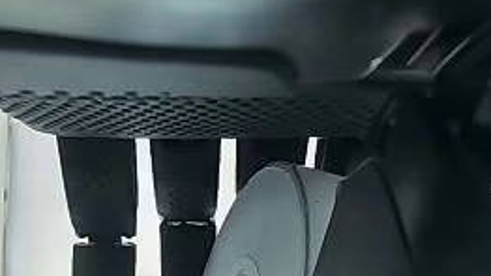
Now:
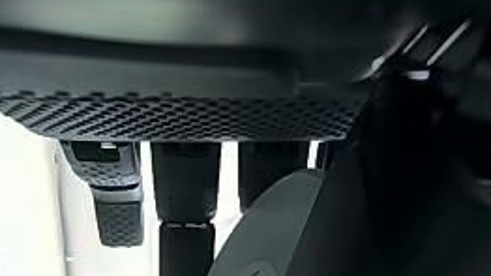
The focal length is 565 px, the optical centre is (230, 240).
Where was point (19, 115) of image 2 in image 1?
on the gripper
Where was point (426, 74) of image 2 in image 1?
on the gripper
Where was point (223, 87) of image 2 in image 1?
on the gripper
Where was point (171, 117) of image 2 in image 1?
on the gripper
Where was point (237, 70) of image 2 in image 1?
on the gripper
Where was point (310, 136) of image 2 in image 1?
on the gripper
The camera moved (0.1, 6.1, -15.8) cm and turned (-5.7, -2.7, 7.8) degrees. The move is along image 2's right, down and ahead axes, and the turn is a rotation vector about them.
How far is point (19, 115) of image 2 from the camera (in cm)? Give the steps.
In image 1: it moves with the camera, so can't triangulate
Estimated depth ~ 9.1 cm
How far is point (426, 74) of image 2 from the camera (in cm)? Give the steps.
In image 1: it moves with the camera, so can't triangulate
Estimated depth ~ 5.9 cm
